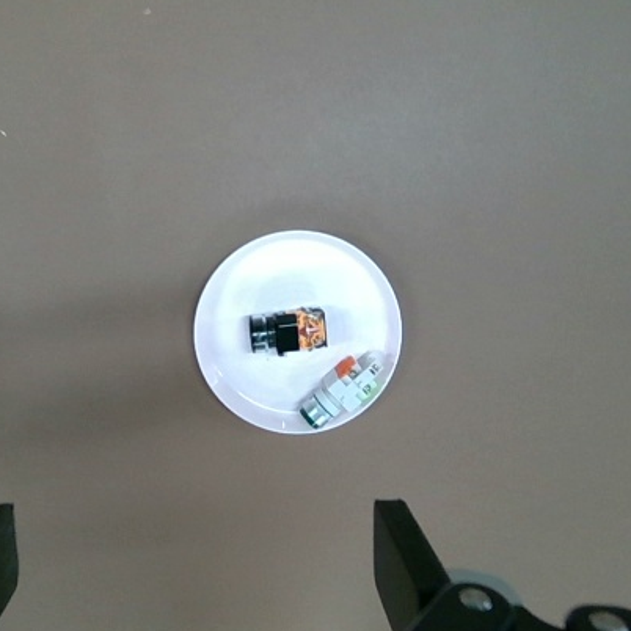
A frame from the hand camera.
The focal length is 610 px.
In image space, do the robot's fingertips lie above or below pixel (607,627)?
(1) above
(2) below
1
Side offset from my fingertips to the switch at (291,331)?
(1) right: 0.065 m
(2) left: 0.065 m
1
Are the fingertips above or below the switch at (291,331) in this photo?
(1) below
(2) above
1
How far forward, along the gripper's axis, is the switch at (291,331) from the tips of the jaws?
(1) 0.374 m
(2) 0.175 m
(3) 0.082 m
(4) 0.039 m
1
